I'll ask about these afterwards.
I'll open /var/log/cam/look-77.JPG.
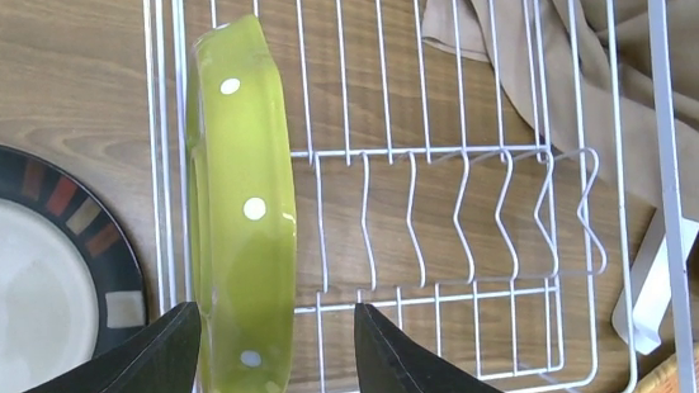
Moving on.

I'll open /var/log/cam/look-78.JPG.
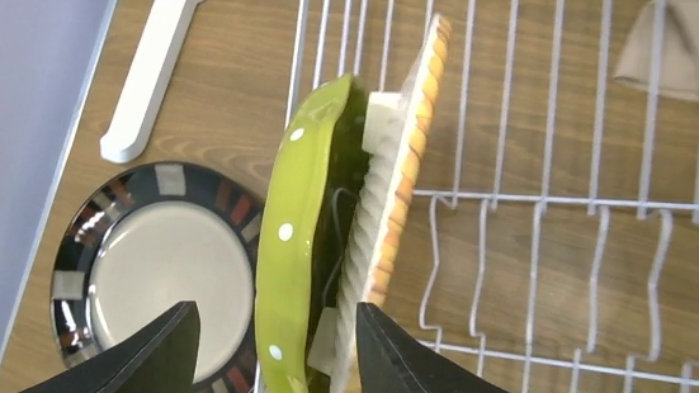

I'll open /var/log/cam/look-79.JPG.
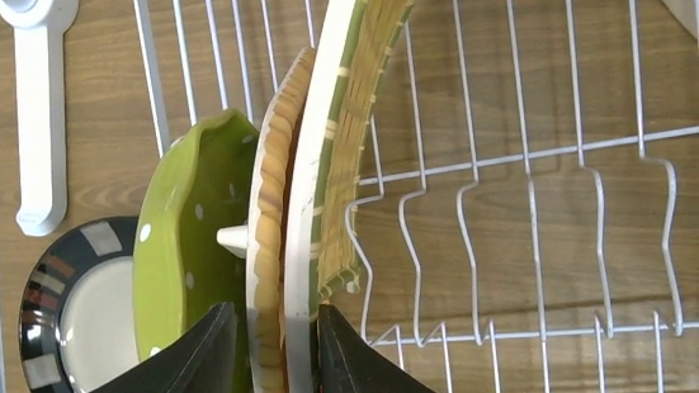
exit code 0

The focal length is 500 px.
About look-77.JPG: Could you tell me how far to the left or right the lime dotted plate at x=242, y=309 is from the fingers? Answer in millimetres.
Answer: 11 millimeters to the left
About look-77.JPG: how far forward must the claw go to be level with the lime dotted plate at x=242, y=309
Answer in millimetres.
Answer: 8 millimeters
